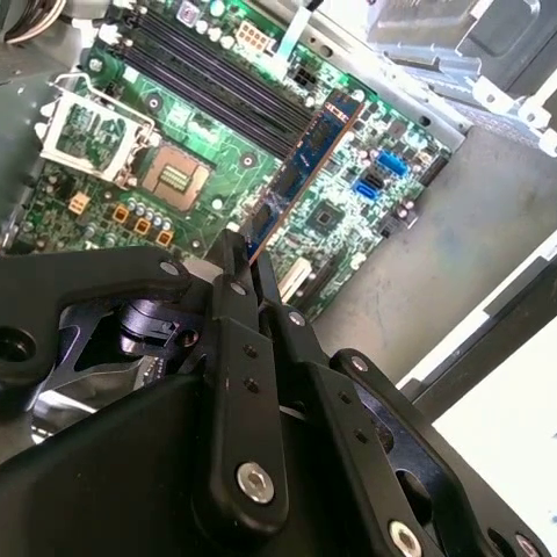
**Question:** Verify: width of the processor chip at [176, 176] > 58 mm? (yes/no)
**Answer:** no

